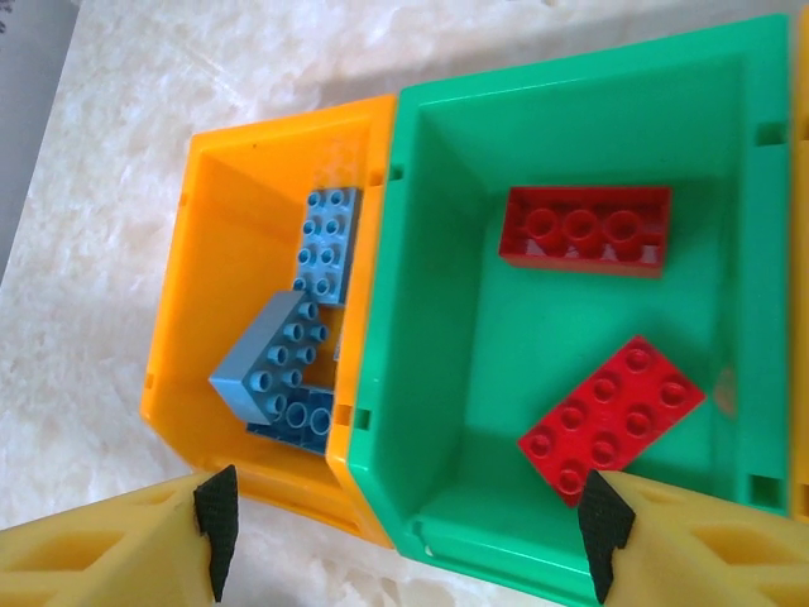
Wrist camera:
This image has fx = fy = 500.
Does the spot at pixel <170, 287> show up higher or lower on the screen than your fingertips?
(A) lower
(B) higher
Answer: B
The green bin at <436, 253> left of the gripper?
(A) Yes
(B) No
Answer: B
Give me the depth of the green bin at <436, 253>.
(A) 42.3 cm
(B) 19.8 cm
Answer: B
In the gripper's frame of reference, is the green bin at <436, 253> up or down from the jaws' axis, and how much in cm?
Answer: up by 0.6 cm
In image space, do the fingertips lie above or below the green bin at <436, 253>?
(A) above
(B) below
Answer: B
